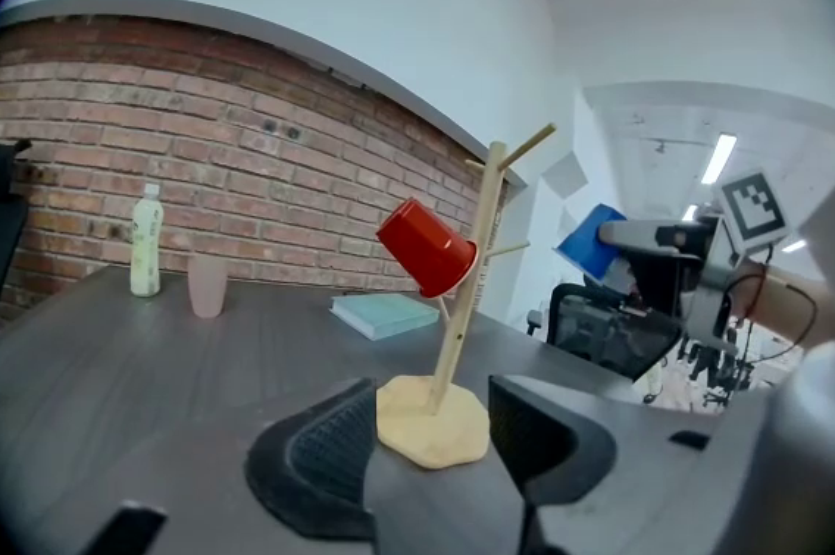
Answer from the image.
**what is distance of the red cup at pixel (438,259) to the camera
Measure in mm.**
Maybe 188 mm.

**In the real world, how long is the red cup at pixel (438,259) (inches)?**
About 3.2 in.

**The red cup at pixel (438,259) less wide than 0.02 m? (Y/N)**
N.

